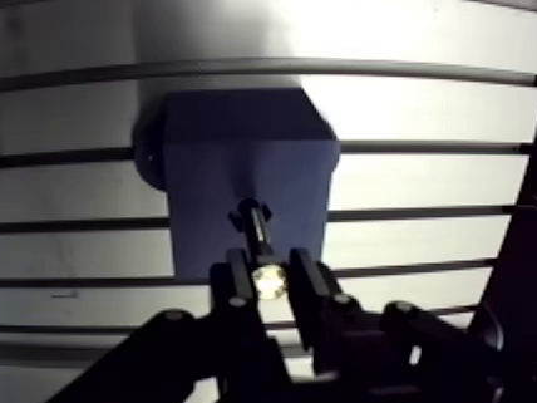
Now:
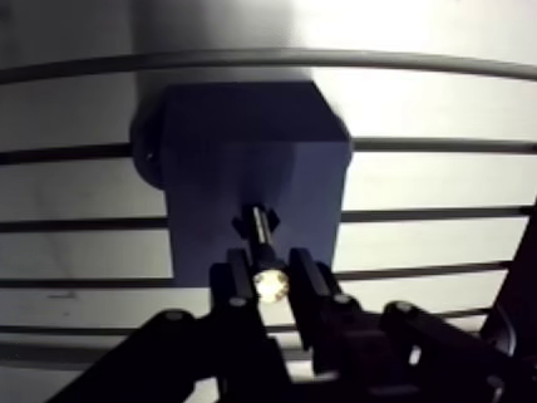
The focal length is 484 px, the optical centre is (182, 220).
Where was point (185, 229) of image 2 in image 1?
[185, 228]
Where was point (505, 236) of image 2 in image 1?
[488, 234]
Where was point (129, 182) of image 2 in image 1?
[131, 184]
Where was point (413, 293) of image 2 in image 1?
[402, 290]
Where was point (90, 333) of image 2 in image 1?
[92, 332]
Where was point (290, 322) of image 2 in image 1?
[289, 319]
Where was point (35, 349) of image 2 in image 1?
[38, 349]
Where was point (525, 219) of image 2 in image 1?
[507, 217]
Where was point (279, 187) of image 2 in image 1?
[271, 183]
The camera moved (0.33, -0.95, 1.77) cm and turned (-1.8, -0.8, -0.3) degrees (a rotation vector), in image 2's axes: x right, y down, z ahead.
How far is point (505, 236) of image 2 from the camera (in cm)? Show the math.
Match in image 1: (488, 234)
Lens distortion: too large to triangulate
Estimated depth: about 28.9 cm
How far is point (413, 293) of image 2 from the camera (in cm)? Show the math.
Match in image 1: (402, 290)
Lens distortion: too large to triangulate
Estimated depth: about 32.2 cm
